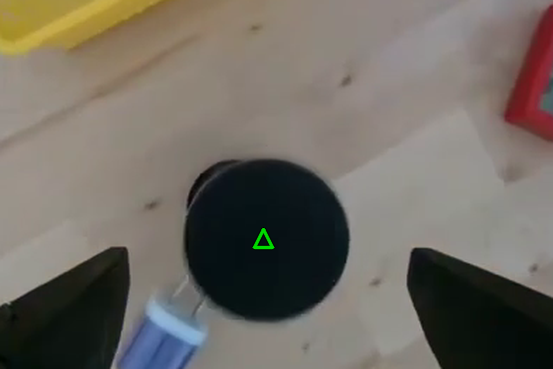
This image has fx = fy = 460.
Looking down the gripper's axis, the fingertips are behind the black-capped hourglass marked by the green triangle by 0.4 inches.
